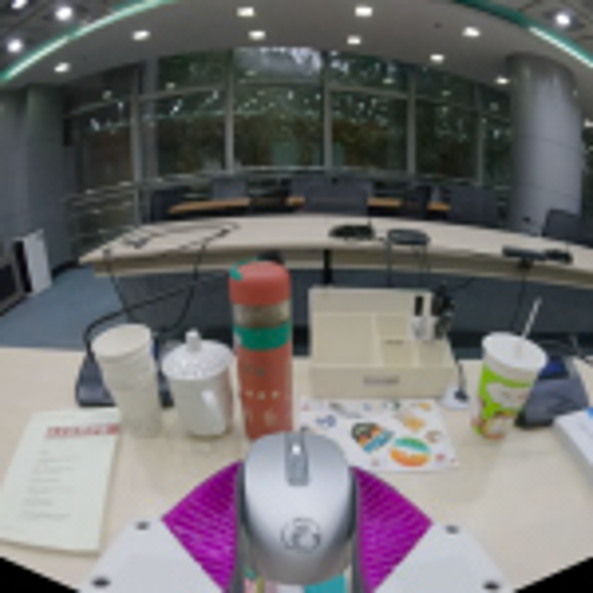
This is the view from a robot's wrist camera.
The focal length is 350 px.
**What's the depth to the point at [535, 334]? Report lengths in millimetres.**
2084 mm

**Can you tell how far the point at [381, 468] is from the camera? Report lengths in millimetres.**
372 mm

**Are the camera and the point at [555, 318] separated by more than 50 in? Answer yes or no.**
yes

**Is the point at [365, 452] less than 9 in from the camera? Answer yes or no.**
no

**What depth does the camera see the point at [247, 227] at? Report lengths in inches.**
78.1 in

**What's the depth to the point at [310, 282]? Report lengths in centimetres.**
194.4 cm

